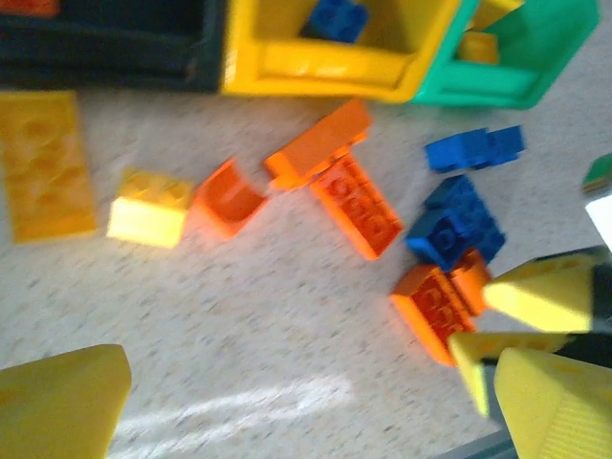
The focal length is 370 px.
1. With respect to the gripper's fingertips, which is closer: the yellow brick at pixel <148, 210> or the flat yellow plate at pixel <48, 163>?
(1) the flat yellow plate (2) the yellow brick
2
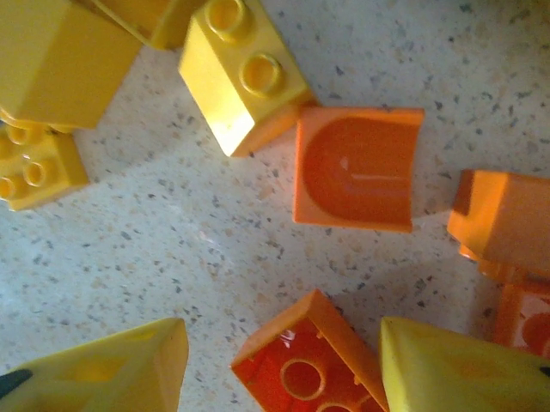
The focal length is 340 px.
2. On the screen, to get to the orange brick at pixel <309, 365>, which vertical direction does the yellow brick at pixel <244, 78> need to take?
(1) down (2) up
1
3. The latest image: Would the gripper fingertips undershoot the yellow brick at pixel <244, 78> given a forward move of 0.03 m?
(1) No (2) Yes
1
